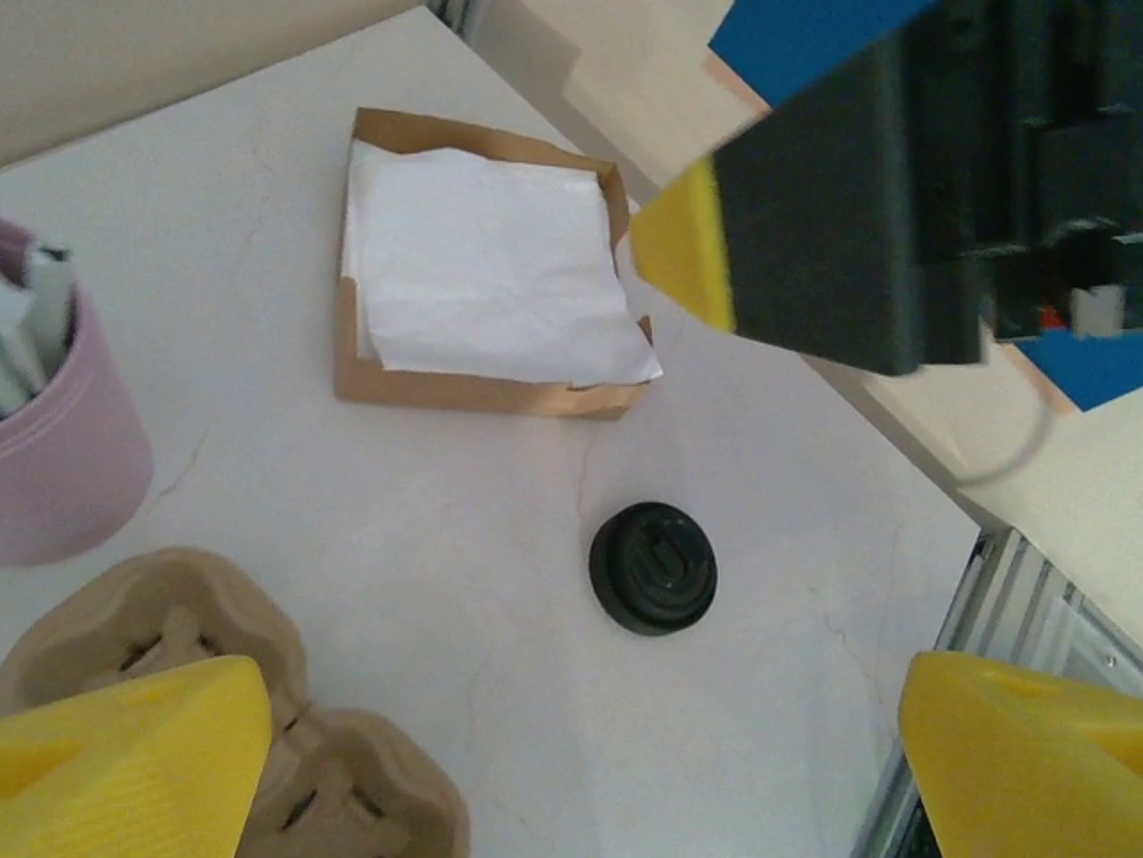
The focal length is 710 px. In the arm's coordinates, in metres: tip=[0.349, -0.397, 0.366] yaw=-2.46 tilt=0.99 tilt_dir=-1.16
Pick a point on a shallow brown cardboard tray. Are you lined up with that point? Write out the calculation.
Shallow brown cardboard tray: pixel (363, 379)
Where the gripper would land if it went straight down: (361, 770)
Offset right in the image ≈ -0.026 m
Offset up in the image ≈ 0.218 m
Image right, in the arm's axes = (cos(yaw), sin(yaw)) = (cos(-2.46), sin(-2.46)) = (-0.777, -0.630)
Image up, in the arm's axes = (-sin(yaw), cos(yaw)) = (0.630, -0.777)
Move = offset right · image right + offset up · image up = -0.026 · (-0.777, -0.630) + 0.218 · (0.630, -0.777) = (0.158, -0.153) m
Goal = tip + move = (0.349, -0.397) + (0.158, -0.153) = (0.507, -0.550) m
Distance to move = √(0.158² + (-0.153)²) = 0.220 m
Lined up (within 0.02 m)? 0.220 ≥ 0.02, so no
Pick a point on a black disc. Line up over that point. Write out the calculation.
Black disc: pixel (652, 558)
Where the gripper would land if it went straight down: (361, 770)
Offset right in the image ≈ 0.172 m
Offset up in the image ≈ 0.128 m
Image right, in the arm's axes = (cos(yaw), sin(yaw)) = (cos(-2.46), sin(-2.46)) = (-0.777, -0.630)
Image up, in the arm's axes = (-sin(yaw), cos(yaw)) = (0.630, -0.777)
Move = offset right · image right + offset up · image up = 0.172 · (-0.777, -0.630) + 0.128 · (0.630, -0.777) = (-0.053, -0.208) m
Goal = tip + move = (0.349, -0.397) + (-0.053, -0.208) = (0.296, -0.605) m
Distance to move = √((-0.053)² + (-0.208)²) = 0.215 m
Already lined up (within 0.02 m)? 0.215 ≥ 0.02, so no
